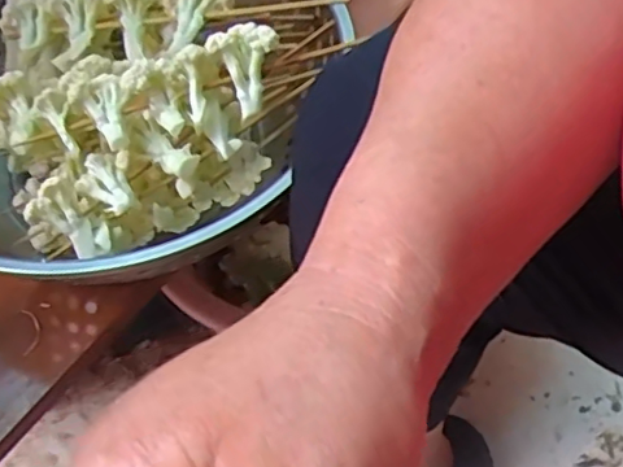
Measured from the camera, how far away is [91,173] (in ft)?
1.42

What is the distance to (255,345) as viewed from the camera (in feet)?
0.55

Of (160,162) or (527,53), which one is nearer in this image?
(527,53)

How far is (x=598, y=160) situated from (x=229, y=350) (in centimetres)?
15.1

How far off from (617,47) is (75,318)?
15.51 inches

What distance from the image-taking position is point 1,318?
49.1 cm

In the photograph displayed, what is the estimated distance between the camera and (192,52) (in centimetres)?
41.3

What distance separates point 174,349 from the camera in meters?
0.79

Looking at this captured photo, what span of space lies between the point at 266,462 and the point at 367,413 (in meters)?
0.02

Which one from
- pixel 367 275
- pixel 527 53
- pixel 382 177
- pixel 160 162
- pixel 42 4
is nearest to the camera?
pixel 367 275

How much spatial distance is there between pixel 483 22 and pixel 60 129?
0.27m

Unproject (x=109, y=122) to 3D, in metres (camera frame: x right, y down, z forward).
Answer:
(-0.117, -0.064, 0.418)

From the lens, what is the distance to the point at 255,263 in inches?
28.05

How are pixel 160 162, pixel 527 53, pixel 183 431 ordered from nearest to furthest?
pixel 183 431 → pixel 527 53 → pixel 160 162

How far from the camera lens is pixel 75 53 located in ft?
1.51

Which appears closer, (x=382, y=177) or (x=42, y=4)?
(x=382, y=177)

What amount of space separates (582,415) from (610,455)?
0.04 metres

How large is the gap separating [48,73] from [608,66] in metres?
0.41

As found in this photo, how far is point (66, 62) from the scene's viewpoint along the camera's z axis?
1.499ft

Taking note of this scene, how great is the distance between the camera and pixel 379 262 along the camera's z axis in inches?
7.30

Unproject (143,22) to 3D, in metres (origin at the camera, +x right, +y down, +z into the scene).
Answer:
(-0.110, -0.137, 0.473)

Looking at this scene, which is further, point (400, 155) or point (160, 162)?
point (160, 162)

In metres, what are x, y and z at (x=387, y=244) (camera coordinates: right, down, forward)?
(0.019, 0.003, 0.188)
